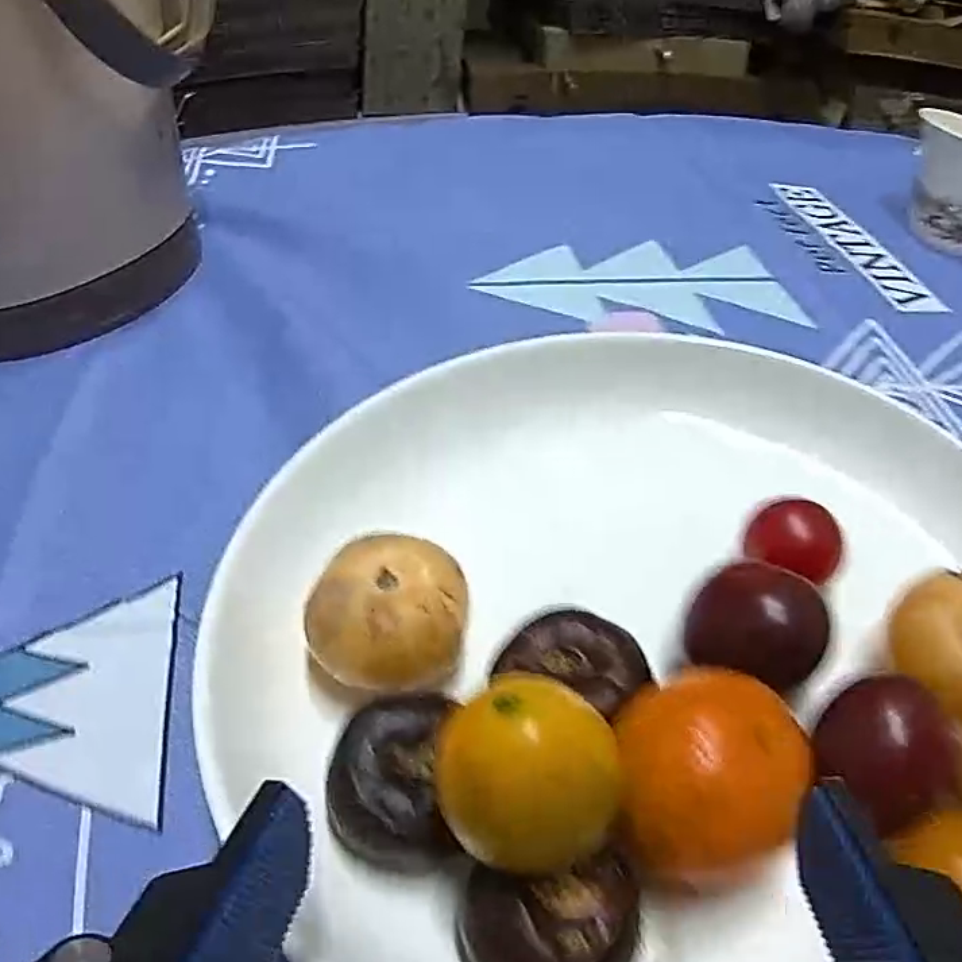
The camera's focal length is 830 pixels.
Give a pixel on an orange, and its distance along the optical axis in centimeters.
(714, 765), 16 cm
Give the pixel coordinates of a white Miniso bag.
I can't answer that: there isn't a white Miniso bag in the photo.
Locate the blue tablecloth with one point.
(336, 252)
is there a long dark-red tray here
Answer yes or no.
No
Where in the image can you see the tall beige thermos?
(39, 23)
